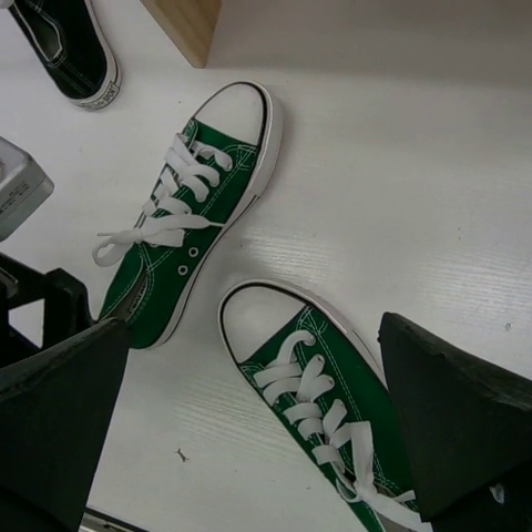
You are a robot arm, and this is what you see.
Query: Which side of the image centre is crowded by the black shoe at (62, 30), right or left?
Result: left
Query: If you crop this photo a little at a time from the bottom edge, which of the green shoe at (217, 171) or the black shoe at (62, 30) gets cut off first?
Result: the green shoe
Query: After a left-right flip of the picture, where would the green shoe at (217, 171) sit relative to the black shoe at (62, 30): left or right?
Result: left
